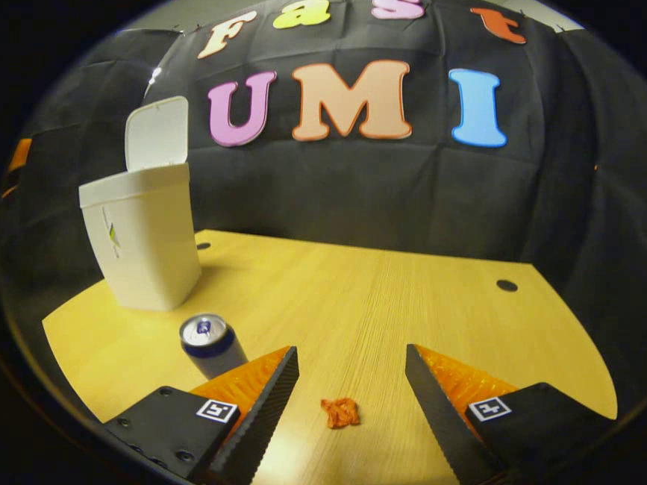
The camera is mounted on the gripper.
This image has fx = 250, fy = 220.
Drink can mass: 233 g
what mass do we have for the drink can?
The drink can's mass is 233 g.
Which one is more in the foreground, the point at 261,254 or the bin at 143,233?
the bin at 143,233
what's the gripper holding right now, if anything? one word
Nothing
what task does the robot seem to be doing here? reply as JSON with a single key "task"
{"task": "picking up the crumpled orange scrap, probably to drop it in the white bin"}
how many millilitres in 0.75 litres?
750 ml
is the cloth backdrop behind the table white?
No, the backdrop is black.
